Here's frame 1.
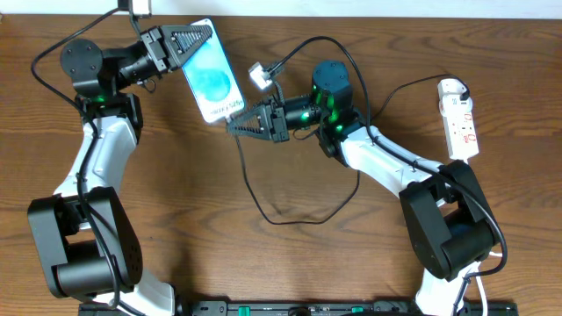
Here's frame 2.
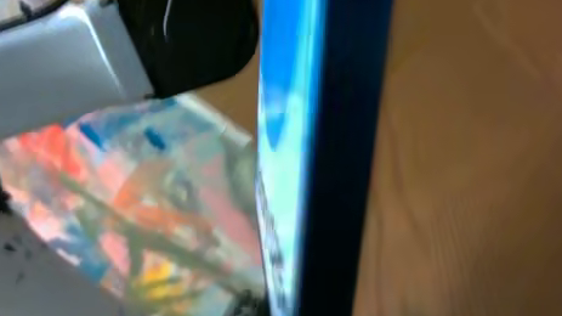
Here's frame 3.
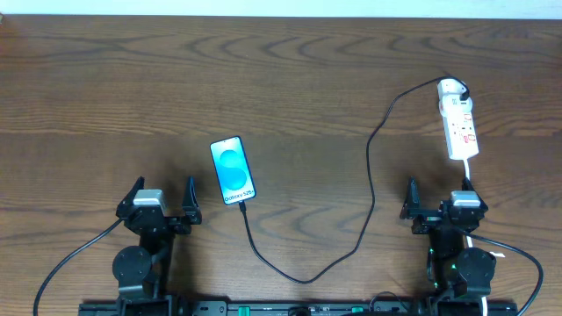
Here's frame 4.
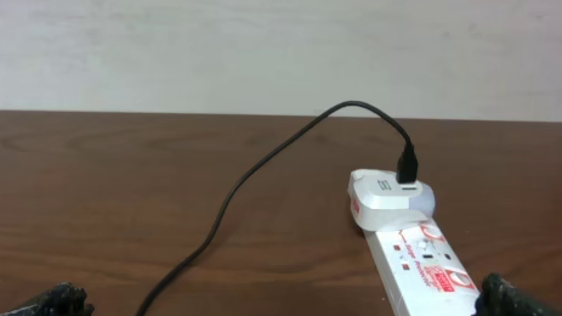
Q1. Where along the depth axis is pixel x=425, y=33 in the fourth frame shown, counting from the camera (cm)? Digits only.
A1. 58.4

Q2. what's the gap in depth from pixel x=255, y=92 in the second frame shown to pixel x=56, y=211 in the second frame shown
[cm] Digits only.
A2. 28.2

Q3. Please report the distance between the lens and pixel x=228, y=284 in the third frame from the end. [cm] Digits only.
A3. 121.9

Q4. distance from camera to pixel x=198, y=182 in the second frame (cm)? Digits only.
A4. 99.7

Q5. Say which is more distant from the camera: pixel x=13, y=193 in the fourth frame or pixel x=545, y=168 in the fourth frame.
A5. pixel x=545, y=168 in the fourth frame

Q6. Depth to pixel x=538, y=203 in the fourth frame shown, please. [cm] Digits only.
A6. 43.9

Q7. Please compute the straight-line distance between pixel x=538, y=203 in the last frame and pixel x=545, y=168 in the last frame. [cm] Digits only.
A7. 9.8

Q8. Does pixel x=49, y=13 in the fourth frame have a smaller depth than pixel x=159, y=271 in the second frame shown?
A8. yes

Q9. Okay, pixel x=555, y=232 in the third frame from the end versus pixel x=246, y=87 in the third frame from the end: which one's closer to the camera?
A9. pixel x=555, y=232 in the third frame from the end

